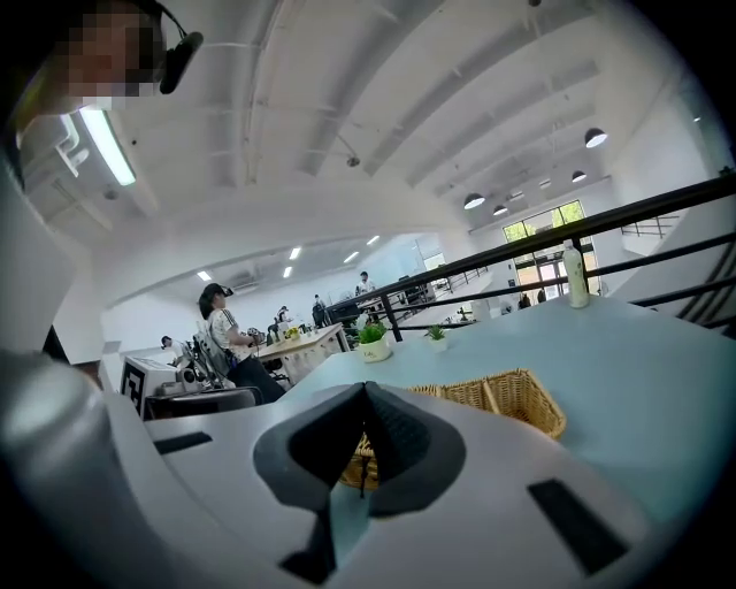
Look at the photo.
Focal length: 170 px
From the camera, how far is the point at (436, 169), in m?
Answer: 3.60 m
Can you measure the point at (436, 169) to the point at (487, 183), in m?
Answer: 2.05 m
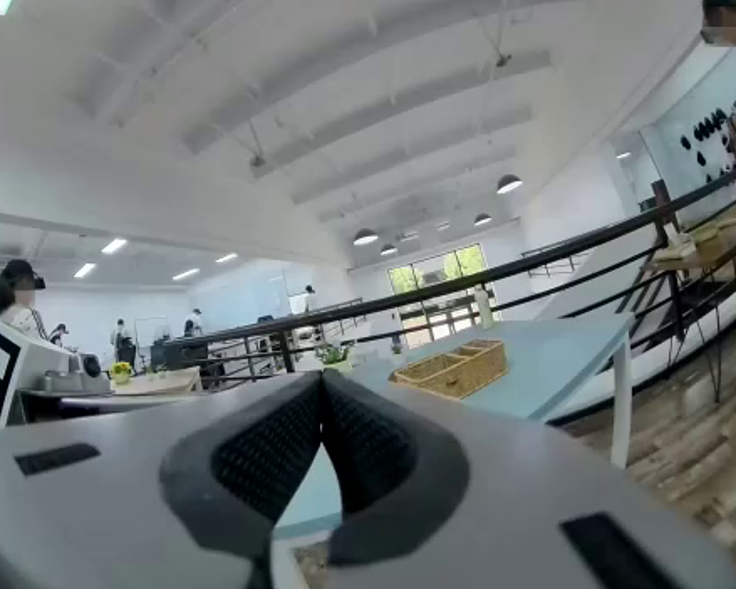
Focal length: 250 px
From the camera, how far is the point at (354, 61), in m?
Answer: 2.13 m
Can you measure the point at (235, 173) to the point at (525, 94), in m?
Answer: 5.45 m
